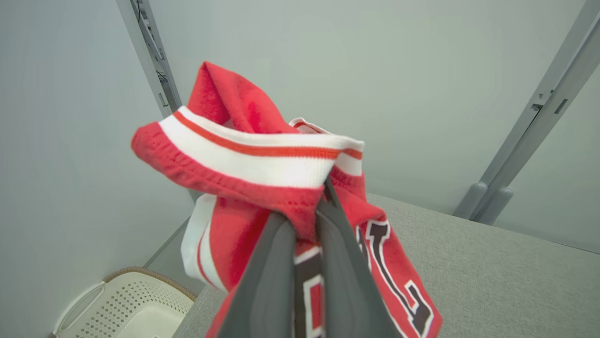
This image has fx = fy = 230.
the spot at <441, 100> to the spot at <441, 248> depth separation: 17.7cm
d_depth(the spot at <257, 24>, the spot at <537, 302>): 28.6cm
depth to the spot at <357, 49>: 52.3cm
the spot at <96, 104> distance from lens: 40.6cm
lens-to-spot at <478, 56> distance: 44.6cm
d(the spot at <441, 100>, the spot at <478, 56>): 10.8cm
